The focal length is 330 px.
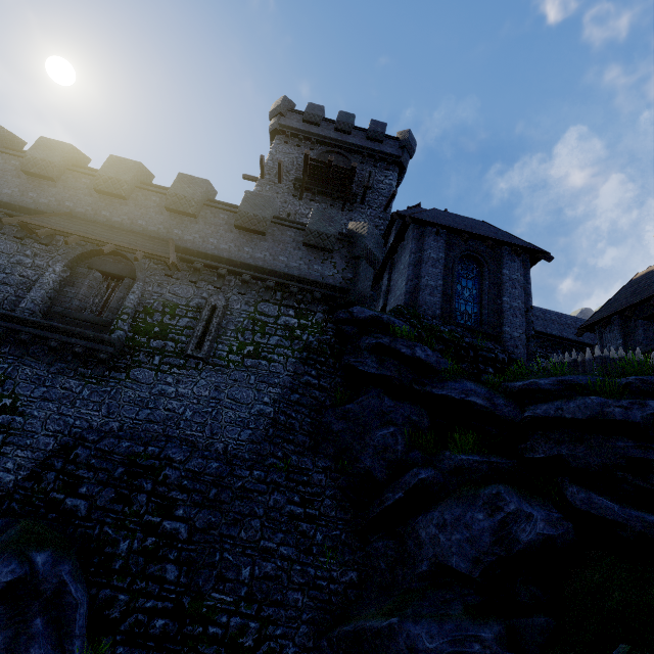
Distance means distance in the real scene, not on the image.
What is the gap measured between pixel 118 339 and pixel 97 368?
1158 millimetres

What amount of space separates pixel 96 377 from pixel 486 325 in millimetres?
15320

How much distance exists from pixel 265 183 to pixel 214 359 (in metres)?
15.7

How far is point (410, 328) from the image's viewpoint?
12.6 m

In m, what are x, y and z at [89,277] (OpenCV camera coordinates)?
(-9.54, -1.99, 13.12)

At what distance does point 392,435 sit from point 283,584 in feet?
16.9

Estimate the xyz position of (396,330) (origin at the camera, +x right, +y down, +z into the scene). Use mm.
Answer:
(2438, 125, 11391)

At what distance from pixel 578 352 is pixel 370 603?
98.0 ft

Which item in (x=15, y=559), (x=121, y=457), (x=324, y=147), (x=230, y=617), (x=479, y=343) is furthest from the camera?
(x=324, y=147)

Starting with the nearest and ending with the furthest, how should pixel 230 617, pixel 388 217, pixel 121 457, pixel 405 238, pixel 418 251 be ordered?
pixel 230 617, pixel 121 457, pixel 418 251, pixel 405 238, pixel 388 217

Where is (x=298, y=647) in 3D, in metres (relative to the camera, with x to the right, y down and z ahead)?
(-0.74, 8.44, 8.62)

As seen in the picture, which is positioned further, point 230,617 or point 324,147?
point 324,147

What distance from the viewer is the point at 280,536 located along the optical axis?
9.77 m

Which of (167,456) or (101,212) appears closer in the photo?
(167,456)

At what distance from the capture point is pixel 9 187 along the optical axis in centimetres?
1340

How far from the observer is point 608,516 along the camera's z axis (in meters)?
7.46

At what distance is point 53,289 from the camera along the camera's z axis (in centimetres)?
1255

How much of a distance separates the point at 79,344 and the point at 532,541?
14354 millimetres

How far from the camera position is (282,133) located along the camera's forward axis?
25.1m

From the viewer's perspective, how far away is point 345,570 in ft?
31.1

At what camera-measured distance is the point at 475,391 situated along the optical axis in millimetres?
10461

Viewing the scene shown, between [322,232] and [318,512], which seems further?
[322,232]

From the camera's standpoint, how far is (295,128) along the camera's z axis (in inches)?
981
